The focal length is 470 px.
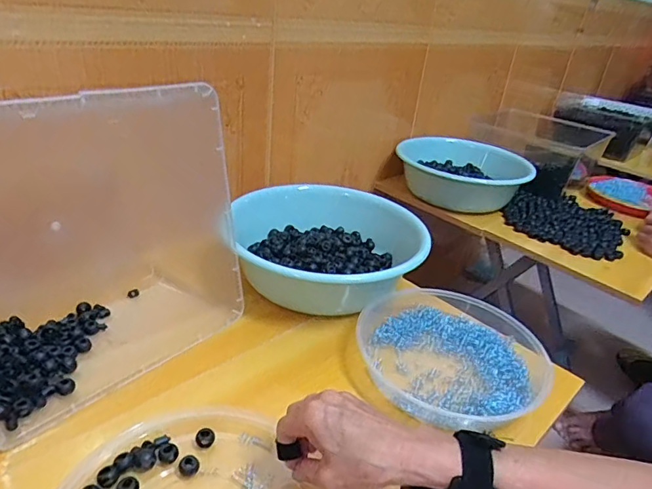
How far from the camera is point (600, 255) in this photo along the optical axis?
89.1cm

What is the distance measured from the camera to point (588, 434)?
1.10m

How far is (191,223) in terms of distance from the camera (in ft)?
2.16

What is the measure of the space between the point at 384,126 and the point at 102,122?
0.78 metres

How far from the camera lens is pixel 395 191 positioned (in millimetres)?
1076

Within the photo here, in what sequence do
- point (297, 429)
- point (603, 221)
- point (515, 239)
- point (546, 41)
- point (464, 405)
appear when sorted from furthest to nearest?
point (546, 41) > point (603, 221) > point (515, 239) > point (464, 405) > point (297, 429)

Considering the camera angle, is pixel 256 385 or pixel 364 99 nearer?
pixel 256 385

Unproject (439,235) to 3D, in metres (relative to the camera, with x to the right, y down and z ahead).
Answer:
(0.381, -0.030, 1.568)

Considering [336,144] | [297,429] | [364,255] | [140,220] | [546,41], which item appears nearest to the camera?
[297,429]

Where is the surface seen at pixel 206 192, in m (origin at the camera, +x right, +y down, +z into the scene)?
(-0.164, -0.071, 0.638)

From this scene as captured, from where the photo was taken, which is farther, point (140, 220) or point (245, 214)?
point (245, 214)

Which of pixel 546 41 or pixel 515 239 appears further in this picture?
pixel 546 41

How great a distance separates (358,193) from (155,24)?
390 millimetres

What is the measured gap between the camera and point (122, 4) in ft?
1.90

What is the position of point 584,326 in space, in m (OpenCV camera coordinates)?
(0.812, 0.256, 1.463)

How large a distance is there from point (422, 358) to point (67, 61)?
0.57m

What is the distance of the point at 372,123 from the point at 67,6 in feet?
2.56

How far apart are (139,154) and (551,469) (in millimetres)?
555

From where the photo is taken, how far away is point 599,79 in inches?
82.50

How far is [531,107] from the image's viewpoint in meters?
1.92

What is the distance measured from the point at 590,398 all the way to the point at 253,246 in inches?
37.20

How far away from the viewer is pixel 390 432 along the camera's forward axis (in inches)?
14.02

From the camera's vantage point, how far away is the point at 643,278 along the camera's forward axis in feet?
2.82
